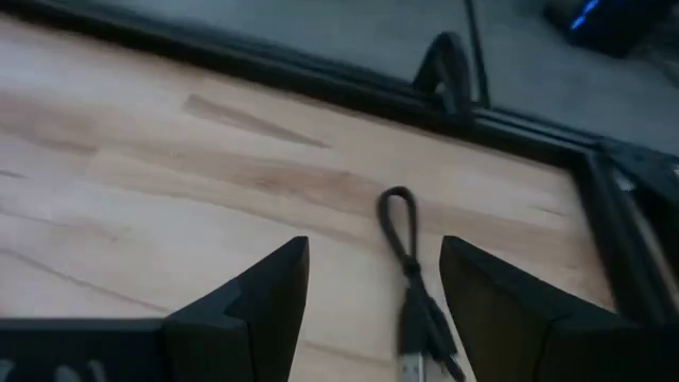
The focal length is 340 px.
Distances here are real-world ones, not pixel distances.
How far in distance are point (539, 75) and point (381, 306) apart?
2.493 m

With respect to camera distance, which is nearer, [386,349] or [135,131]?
[386,349]

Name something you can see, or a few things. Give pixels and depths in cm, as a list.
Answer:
- black frame rail [499,122]: 27.9 cm

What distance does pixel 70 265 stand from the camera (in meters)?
0.168

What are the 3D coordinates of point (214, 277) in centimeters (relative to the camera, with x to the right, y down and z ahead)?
(-6.8, 4.4, 17.9)

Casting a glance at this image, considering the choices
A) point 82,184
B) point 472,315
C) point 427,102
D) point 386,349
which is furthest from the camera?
point 427,102

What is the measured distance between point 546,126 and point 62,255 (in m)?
0.352

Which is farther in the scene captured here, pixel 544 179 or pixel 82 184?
pixel 544 179

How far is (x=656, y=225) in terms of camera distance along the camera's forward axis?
0.253m

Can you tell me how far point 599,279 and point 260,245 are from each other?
0.225 meters

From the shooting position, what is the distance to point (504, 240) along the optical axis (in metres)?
0.235

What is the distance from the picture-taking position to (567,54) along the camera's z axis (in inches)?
98.86

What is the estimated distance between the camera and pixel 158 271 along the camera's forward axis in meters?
0.175

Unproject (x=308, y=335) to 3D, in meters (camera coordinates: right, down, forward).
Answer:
(-0.018, 0.071, 0.170)

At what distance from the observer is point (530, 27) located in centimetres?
271.8

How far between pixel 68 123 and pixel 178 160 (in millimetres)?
77

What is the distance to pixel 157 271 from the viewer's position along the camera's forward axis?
175 mm

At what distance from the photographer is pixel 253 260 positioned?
190mm
